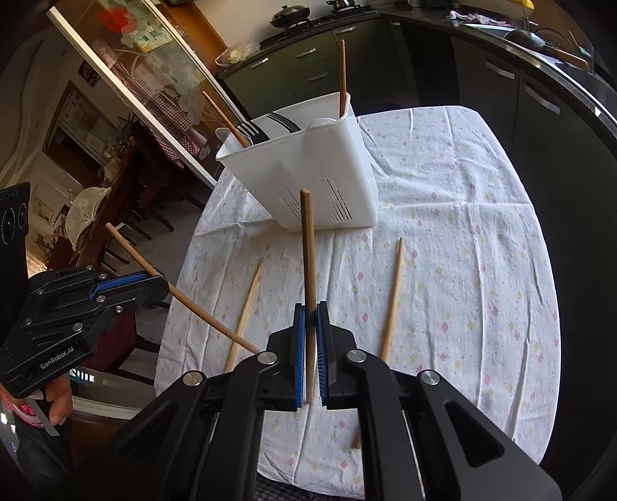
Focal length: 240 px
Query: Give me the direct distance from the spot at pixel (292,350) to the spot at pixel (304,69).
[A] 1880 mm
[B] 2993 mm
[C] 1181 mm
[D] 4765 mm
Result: [A] 1880 mm
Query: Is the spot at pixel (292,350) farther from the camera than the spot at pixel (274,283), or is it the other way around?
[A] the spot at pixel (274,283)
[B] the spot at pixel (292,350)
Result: [A] the spot at pixel (274,283)
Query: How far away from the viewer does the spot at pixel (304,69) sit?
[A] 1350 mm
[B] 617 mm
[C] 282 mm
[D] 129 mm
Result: [A] 1350 mm
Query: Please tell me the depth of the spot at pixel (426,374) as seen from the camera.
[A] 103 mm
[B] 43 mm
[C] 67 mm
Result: [C] 67 mm
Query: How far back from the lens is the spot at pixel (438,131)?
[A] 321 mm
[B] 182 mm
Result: [A] 321 mm
